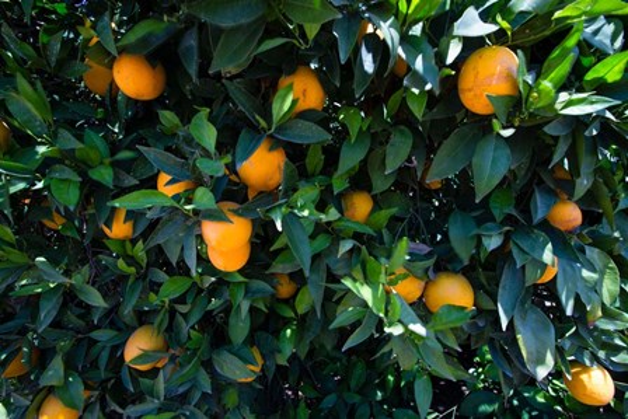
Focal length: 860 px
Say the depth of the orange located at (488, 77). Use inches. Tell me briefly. Around 38.5 inches.
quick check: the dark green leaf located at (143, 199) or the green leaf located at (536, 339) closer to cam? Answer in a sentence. The dark green leaf is the nearer one.
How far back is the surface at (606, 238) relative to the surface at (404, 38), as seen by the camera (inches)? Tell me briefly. Around 6.9 inches deeper.
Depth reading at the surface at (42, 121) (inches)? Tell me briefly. Maybe 43.2 inches.
